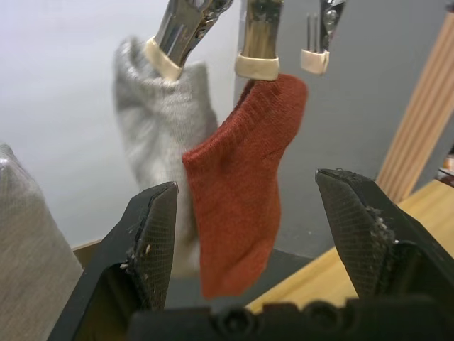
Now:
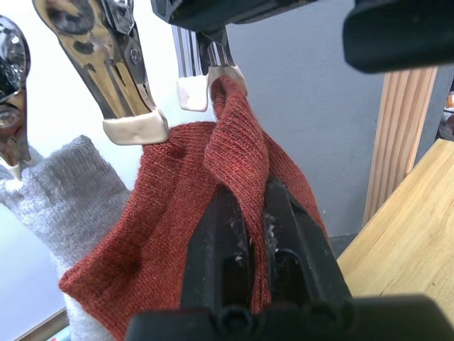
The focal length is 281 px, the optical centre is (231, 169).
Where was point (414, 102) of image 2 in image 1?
[425, 138]
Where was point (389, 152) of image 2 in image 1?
[393, 177]
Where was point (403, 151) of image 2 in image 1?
[405, 178]
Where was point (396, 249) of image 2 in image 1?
hidden
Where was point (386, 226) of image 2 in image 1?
hidden
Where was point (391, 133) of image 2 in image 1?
[399, 161]
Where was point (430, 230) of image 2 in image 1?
hidden
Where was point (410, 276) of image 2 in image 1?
hidden
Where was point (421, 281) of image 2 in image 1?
hidden
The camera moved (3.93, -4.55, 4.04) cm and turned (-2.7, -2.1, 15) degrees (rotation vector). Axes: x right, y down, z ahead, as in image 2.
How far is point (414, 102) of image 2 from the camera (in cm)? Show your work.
In image 1: (425, 138)
Lens distortion: small
Corrected for the turn = (425, 138) rotated by (2.7, 2.1, -15) degrees = (426, 71)
Disparity in y = 71 - 102 = -31 px
Pixels from centre = 71 - 169 = -98 px
Depth = (focal length × move down - pixels from centre × move ahead) / disparity = (281 × (-4.55) - (-98) × 4.04) / (-31) = (-1278.55 - (-395.92)) / (-31) = -882.63 / (-31) = 28.5 cm
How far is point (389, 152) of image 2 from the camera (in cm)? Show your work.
In image 1: (393, 177)
Lens distortion: small
Corrected for the turn = (393, 177) rotated by (2.7, 2.1, -15) degrees = (402, 119)
Disparity in y = 119 - 152 = -33 px
Pixels from centre = 119 - 169 = -50 px
Depth = (focal length × move down - pixels from centre × move ahead) / disparity = (281 × (-4.55) - (-50) × 4.04) / (-33) = (-1278.55 - (-202)) / (-33) = -1076.55 / (-33) = 32.6 cm
